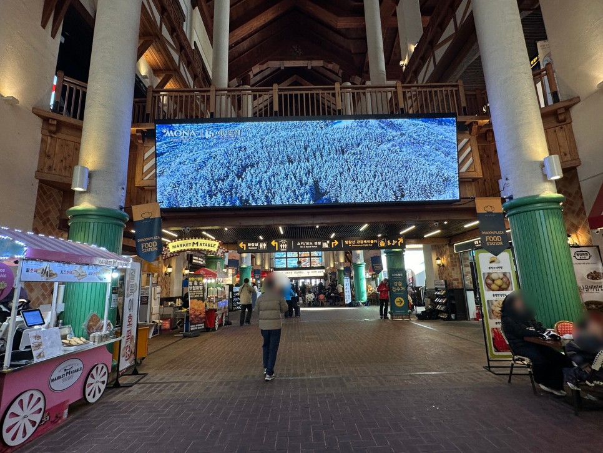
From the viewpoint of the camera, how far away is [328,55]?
884 inches

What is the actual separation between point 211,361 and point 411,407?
399 centimetres

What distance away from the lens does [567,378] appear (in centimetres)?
342

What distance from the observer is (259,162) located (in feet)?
23.7

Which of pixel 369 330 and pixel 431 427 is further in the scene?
pixel 369 330

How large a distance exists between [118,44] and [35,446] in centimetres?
655

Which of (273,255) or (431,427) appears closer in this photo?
(431,427)

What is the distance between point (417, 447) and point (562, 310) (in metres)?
4.09

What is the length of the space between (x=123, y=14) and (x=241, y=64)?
53.0 ft

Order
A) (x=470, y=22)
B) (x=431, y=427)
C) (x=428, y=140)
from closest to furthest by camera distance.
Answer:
(x=431, y=427) → (x=428, y=140) → (x=470, y=22)

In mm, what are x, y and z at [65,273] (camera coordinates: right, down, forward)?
(-2822, 568, 3812)

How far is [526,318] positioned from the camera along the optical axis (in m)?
4.25

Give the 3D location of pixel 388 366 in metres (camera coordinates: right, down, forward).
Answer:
(1.49, 2.40, 5.46)

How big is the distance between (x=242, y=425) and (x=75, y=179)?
15.9ft

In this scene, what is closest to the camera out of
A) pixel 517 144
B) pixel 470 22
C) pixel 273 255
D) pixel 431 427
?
pixel 431 427

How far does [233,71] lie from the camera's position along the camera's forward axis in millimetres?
20969

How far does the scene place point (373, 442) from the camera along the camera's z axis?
2.89 meters

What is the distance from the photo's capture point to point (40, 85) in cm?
679

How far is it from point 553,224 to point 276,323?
5.01 m

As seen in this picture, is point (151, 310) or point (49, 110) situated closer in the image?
point (49, 110)

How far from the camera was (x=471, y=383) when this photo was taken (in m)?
4.45

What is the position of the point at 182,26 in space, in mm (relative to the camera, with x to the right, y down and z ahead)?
(-4737, -7957, 12680)

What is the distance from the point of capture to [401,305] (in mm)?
12805
